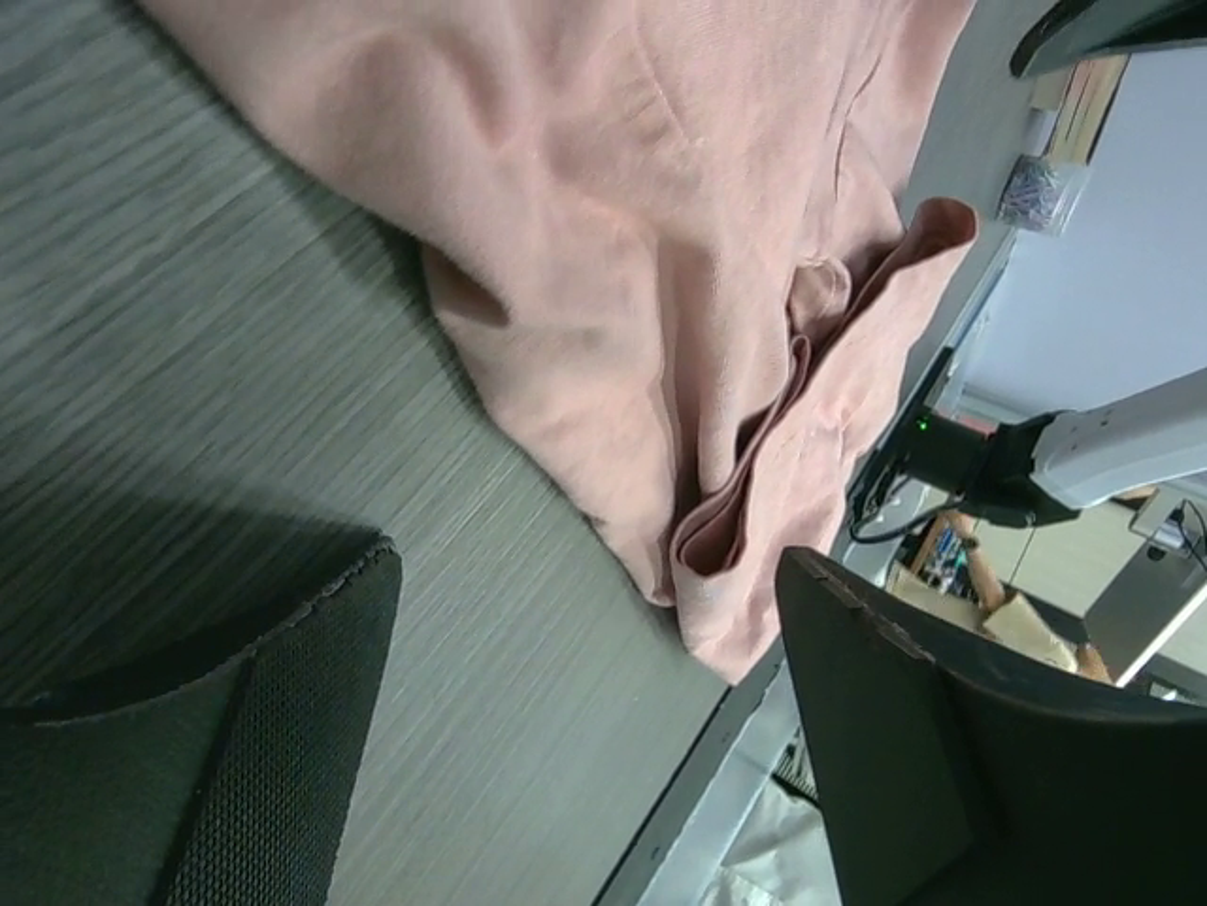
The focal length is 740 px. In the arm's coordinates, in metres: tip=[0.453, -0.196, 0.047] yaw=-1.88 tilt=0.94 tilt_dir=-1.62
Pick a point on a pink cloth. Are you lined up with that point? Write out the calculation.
Pink cloth: at (685, 297)
Spot straight below the gripper: (472, 484)
Error right in the image ~ 0.056 m
Error up in the image ~ 0.028 m
Image right, in the arm's axes = (cos(yaw), sin(yaw)) = (cos(-1.88), sin(-1.88)) = (-0.304, -0.953)
Image up, in the arm's axes = (-sin(yaw), cos(yaw)) = (0.953, -0.304)
Move = error right * image right + error up * image up = 0.056 * (-0.304, -0.953) + 0.028 * (0.953, -0.304) = (0.010, -0.062) m
Goal = tip + move = (0.453, -0.196) + (0.010, -0.062) = (0.463, -0.258) m
Length of the move = sqrt(0.010**2 + (-0.062)**2) = 0.063 m
Lined up (within 0.02 m)? 0.063 >= 0.02, so no
